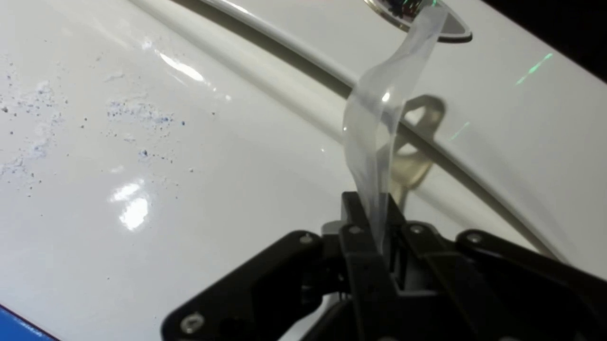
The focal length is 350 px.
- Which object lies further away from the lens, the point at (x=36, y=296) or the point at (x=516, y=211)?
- The point at (x=36, y=296)
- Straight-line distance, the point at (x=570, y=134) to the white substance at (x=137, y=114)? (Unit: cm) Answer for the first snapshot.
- 25.7 centimeters
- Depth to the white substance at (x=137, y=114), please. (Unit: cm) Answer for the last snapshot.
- 19.7 centimeters
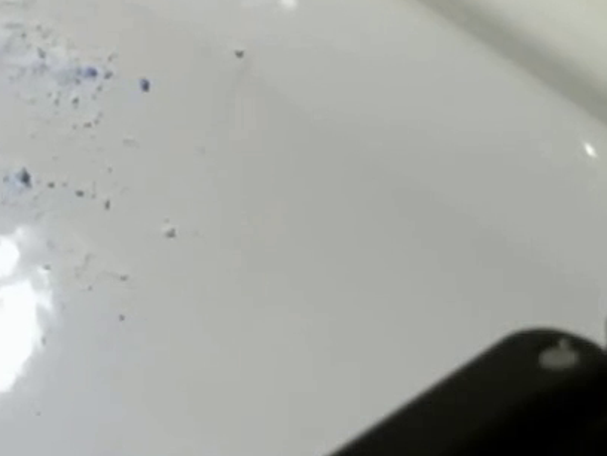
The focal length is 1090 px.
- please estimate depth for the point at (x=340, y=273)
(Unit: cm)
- 20.1 centimeters
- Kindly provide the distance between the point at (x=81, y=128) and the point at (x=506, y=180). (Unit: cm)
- 7.8 centimeters
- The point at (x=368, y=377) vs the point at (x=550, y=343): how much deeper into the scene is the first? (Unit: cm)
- 8.2 centimeters
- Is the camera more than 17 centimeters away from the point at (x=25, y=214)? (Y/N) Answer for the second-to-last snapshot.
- Y
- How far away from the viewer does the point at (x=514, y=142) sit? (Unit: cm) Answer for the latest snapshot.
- 18.7 centimeters
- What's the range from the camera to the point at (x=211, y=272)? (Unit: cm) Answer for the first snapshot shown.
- 21.0 centimeters
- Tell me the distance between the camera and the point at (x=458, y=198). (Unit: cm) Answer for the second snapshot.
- 19.2 centimeters
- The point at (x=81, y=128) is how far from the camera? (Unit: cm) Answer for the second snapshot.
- 21.1 centimeters
